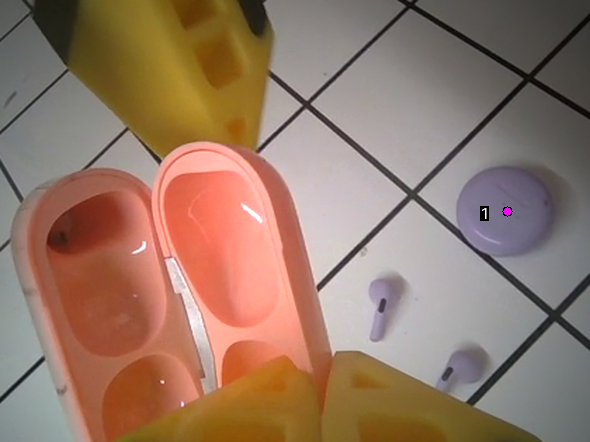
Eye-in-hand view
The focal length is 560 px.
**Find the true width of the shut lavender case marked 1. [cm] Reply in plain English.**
Close to 4.9 centimeters.

